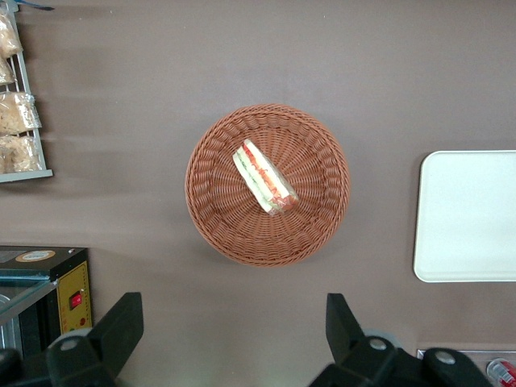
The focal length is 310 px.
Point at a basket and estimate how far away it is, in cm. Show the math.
Position in the image: (218, 218)
Opposite edges: (209, 243), (325, 127)
Apparent span = sqrt((325 - 209)**2 + (243 - 127)**2) = 164 px
Physical span ~ 29.2 cm
Distance from the camera = focal length * physical span / apparent span = 310 * 29.2 / 164 = 55.2 cm
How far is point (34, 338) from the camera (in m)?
0.52
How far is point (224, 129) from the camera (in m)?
0.55
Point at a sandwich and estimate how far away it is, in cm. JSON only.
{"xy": [264, 179], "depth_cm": 50.0}
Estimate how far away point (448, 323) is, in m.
0.66
